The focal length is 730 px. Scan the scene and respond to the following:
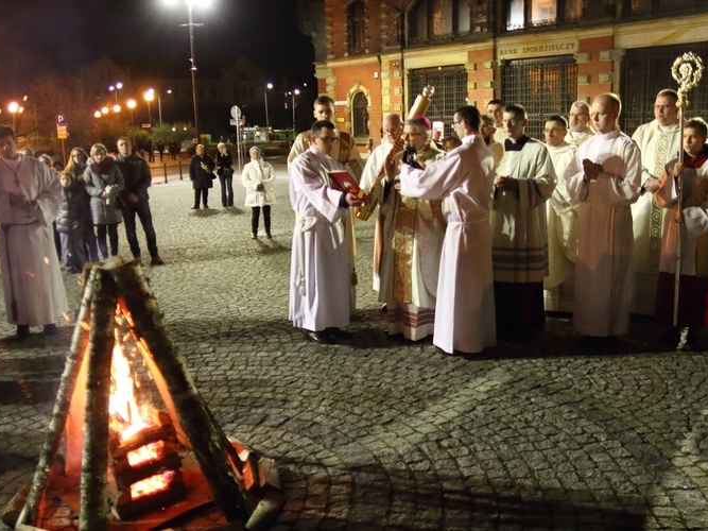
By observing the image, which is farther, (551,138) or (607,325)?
(551,138)

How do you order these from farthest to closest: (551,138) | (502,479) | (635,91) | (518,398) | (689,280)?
(635,91) → (551,138) → (689,280) → (518,398) → (502,479)

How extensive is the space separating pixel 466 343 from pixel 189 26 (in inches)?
910

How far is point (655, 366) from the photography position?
6046mm

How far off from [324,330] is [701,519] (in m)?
3.92

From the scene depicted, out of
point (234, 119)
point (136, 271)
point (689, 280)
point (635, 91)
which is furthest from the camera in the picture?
point (234, 119)

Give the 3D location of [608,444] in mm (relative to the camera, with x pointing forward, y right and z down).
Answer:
(4633, 1624, 1140)

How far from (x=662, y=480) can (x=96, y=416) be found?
10.2 ft

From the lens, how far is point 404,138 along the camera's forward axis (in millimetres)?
6730

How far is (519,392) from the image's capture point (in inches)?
219

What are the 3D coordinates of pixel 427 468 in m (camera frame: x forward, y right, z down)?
(4.38, 0.44, 1.22)

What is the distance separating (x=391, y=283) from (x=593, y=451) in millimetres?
2777

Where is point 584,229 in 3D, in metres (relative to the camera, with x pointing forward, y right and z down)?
(6.61, 2.09, -0.32)

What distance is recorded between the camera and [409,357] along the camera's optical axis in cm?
646

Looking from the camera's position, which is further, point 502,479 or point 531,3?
point 531,3

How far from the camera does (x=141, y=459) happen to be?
13.1 feet

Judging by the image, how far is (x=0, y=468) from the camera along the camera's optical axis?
15.1ft

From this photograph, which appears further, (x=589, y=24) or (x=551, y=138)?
(x=589, y=24)

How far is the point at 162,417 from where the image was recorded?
14.6 ft

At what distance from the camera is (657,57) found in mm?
24631

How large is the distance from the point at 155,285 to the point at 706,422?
712cm

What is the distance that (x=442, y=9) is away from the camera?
102 ft

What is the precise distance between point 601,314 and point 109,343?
457 cm
